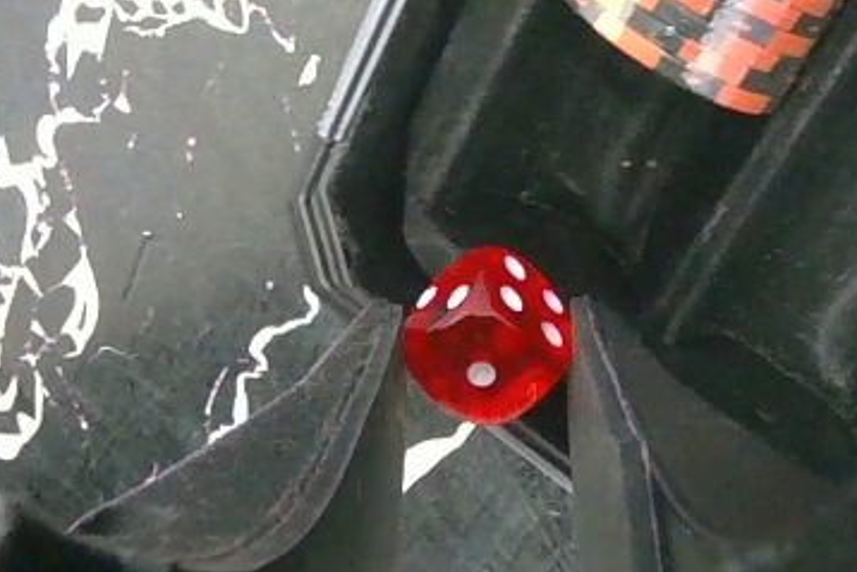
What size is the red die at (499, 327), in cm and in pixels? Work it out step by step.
Physical size ≈ 2.3 cm
Edges: (430, 397), (547, 280)
Size in pixels = √((547 - 430)² + (397 - 280)²) = 165 px
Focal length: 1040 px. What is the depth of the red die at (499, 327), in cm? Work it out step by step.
Depth = focal length × physical size / size in pixels = 1040 × 2.3 / 165 = 14.5 cm
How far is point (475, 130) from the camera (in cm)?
17.5
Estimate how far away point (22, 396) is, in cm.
29.2
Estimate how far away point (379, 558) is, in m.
0.102
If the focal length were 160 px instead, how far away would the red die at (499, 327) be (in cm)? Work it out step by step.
Depth = focal length × physical size / size in pixels = 160 × 2.3 / 165 = 2.2 cm
